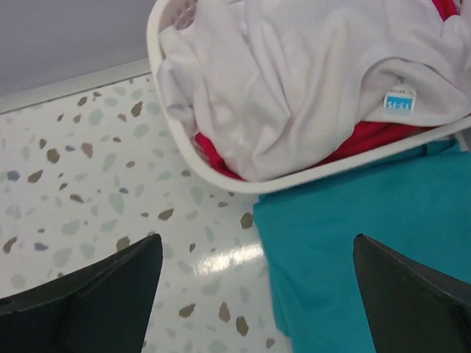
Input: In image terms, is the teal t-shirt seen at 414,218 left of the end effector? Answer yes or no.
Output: no
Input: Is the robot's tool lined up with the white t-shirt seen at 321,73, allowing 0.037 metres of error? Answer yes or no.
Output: no
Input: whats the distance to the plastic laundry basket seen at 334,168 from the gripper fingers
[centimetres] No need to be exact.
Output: Close to 17 centimetres.
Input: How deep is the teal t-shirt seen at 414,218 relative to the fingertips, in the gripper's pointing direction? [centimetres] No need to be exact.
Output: 13 centimetres more.
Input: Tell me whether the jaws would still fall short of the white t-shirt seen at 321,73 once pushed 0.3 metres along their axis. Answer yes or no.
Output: no
